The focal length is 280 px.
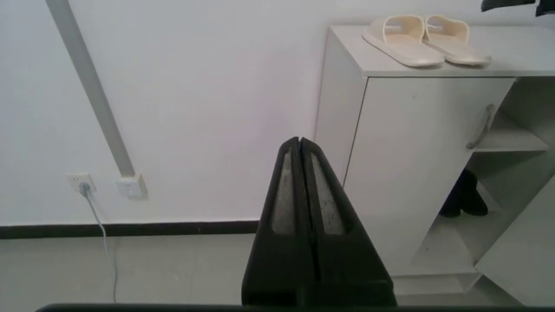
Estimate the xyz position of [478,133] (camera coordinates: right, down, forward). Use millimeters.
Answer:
(378, -51, 527)

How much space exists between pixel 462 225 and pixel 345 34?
79.9 centimetres

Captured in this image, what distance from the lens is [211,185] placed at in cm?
98.1

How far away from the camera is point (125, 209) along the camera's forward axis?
3.391 feet

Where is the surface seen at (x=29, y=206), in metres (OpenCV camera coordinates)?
(-0.884, 0.167, 1.006)

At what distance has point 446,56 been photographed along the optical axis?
481 mm

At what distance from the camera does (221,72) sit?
73.1 centimetres

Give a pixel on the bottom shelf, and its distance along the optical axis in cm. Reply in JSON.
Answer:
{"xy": [446, 244], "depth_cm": 96.9}

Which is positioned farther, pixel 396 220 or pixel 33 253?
pixel 33 253

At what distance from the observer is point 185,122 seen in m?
0.817

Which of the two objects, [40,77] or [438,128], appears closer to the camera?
[438,128]

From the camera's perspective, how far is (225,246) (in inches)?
43.05

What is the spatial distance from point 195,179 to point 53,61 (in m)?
0.494

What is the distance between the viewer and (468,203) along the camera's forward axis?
31.95 inches

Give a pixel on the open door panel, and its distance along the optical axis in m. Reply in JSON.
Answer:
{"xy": [529, 251], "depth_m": 0.756}

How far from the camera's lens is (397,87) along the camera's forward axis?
1.486 feet

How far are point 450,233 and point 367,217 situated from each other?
0.548 m

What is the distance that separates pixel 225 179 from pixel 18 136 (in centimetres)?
61.3

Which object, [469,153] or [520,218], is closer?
[469,153]
